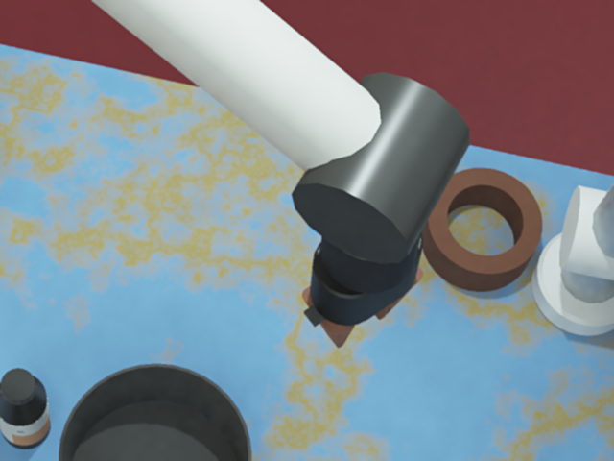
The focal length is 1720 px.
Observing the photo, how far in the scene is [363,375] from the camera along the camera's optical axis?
5.448ft

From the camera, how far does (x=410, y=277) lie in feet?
4.291

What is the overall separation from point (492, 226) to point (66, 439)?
1.610 feet

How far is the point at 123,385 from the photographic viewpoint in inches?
61.83

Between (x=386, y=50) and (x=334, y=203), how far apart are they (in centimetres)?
176.2

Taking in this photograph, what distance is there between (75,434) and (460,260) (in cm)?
40.5

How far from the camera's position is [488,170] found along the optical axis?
1708 mm

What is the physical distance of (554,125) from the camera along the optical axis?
2842 mm

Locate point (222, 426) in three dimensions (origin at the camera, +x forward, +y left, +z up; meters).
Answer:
(1.609, 0.080, -0.184)

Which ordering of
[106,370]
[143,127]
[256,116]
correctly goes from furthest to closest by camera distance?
[143,127], [106,370], [256,116]

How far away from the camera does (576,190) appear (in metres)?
1.608

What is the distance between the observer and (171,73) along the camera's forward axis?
2816 millimetres

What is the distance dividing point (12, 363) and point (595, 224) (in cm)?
56.2

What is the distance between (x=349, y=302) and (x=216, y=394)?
31.3cm

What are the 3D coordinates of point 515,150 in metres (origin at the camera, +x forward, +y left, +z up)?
(2.817, -0.342, 0.131)

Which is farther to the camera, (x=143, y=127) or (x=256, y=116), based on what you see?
(x=143, y=127)

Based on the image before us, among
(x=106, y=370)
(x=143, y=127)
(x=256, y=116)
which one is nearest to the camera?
(x=256, y=116)

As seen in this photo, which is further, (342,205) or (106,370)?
(106,370)

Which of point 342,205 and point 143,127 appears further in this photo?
point 143,127

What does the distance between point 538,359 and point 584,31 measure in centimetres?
134.4

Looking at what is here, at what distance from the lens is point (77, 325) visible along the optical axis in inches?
65.15

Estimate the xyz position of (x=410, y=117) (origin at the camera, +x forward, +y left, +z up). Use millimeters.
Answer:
(1138, -68, 75)

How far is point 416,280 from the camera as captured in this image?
1.348m
